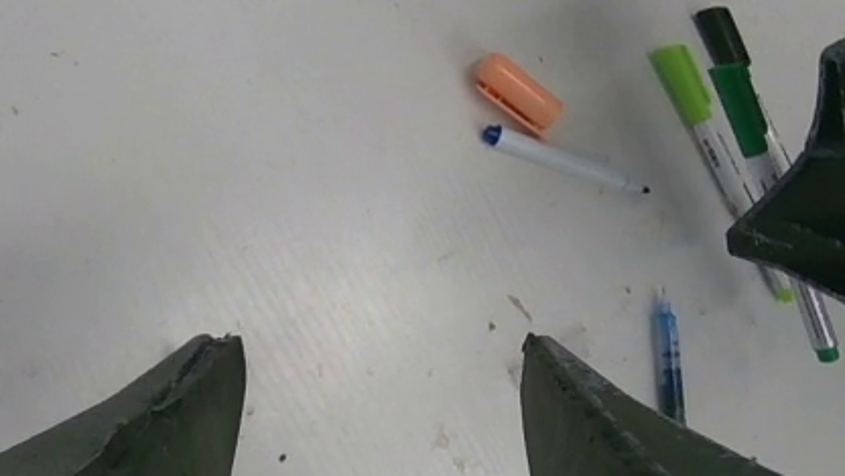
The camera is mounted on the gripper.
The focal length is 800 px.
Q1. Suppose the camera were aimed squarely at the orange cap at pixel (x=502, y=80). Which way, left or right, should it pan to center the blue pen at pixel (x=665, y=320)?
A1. right

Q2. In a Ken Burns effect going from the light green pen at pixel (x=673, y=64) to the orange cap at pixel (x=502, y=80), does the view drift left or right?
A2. left

